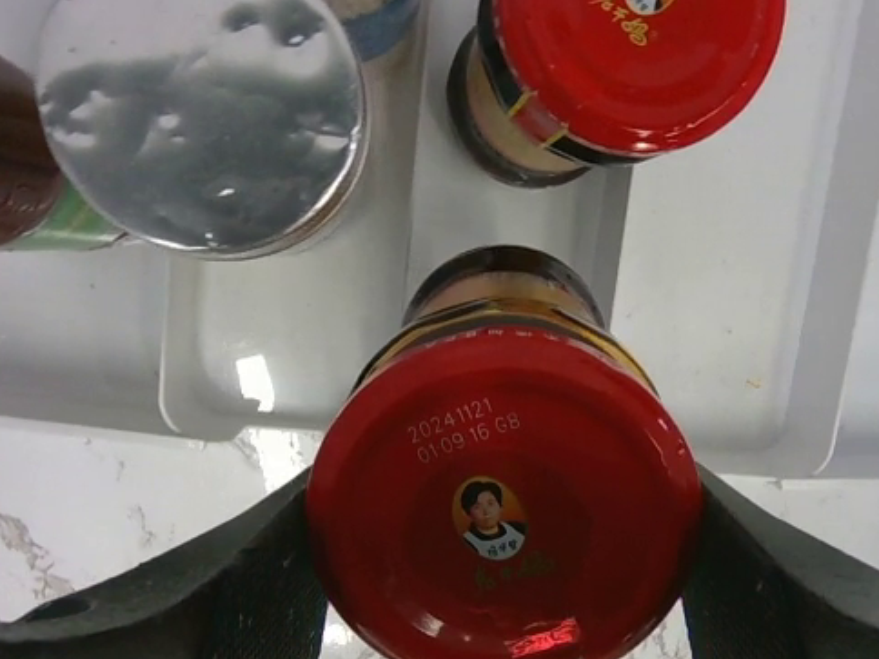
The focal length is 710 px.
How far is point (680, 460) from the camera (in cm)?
11.4
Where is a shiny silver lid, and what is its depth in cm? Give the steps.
Pixel: (202, 97)
Endpoints: (39, 98), (364, 98)
Size in the image = 364 - 39 = 325 px
Actual size ≈ 5.5 cm
Distance from the camera = focal length × actual size / size in the image = 710 × 5.5 / 325 = 12.0 cm
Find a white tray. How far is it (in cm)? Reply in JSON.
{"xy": [843, 282], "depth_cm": 30.0}
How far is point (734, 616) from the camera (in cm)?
9.7
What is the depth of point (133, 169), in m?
0.13
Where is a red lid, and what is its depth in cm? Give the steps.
Pixel: (505, 501)
Endpoints: (345, 406), (662, 618)
Size in the image = √((662 - 345)² + (618 - 406)²) = 381 px
Actual size ≈ 6.4 cm
Distance from the camera = focal length × actual size / size in the image = 710 × 6.4 / 381 = 11.9 cm
